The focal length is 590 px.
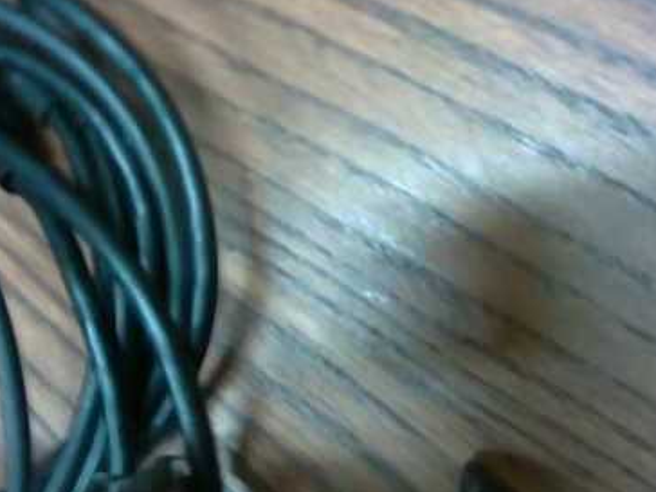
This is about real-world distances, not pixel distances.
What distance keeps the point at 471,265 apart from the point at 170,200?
0.054 meters

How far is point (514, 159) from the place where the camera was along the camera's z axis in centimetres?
9.7

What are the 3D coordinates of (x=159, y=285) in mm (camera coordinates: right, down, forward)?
(-30, 7, 104)

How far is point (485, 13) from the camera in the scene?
0.327 feet

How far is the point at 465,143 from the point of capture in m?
0.099

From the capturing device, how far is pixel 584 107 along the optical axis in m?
0.095

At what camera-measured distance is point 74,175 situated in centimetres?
11.2

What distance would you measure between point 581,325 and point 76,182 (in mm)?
94

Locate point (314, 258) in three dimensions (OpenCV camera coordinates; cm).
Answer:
(-0.2, 0.2, 10.5)

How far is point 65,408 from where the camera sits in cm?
11.6

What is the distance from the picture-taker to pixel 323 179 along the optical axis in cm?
10.5

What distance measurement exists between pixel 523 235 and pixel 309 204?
3.7cm

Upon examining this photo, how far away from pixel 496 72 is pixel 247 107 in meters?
0.044

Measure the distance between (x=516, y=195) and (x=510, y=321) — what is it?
0.068 feet

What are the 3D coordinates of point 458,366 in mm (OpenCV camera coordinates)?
(22, 20, 98)

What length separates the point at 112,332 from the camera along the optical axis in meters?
0.104

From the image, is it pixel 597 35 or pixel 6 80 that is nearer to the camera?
pixel 597 35

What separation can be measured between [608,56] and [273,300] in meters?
0.069

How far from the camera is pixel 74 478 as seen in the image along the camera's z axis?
0.104 meters

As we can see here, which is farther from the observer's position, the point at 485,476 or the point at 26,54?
the point at 26,54
